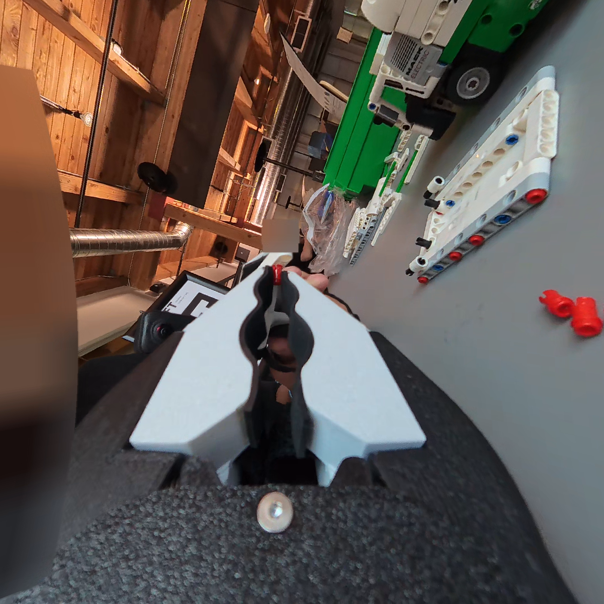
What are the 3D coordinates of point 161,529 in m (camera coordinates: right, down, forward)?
(-0.022, 0.036, 0.046)

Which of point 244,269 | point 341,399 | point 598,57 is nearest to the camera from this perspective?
point 341,399

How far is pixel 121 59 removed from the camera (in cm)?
282.0

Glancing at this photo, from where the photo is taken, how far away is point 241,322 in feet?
0.321

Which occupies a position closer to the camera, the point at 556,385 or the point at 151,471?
the point at 151,471

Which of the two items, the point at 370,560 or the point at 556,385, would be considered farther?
the point at 556,385

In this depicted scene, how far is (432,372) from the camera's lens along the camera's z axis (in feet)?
0.506

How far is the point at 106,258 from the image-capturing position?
3.837 m

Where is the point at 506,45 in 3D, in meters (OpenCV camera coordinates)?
(0.112, -0.142, 0.178)

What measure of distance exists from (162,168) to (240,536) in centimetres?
466.9

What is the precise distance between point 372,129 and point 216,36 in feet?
14.881

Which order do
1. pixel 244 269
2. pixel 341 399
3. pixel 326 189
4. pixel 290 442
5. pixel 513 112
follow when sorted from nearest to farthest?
pixel 341 399, pixel 513 112, pixel 244 269, pixel 290 442, pixel 326 189

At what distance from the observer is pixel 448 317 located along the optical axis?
0.522ft

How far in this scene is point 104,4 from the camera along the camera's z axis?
2.744 m

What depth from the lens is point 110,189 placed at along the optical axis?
3.300 metres

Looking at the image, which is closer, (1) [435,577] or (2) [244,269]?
(1) [435,577]

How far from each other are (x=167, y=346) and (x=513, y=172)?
6.18 inches

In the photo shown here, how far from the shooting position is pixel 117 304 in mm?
3499

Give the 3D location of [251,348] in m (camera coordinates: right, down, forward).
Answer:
(-0.018, 0.016, 0.104)

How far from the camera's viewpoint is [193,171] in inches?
160.07

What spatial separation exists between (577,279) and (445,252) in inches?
3.07

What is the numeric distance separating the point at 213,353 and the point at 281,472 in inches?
7.93

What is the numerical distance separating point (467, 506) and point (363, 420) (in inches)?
0.90
